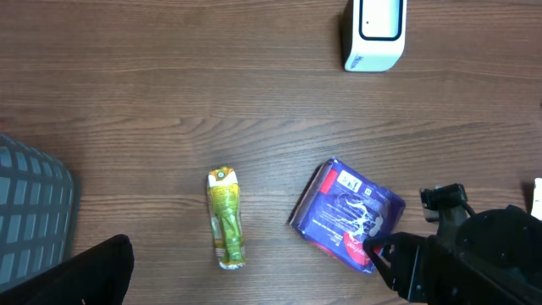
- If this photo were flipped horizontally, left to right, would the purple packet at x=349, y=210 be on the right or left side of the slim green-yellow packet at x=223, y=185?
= left
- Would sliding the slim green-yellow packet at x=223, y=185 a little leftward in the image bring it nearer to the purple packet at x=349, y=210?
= no
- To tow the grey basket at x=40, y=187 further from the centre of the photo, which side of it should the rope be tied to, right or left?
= left
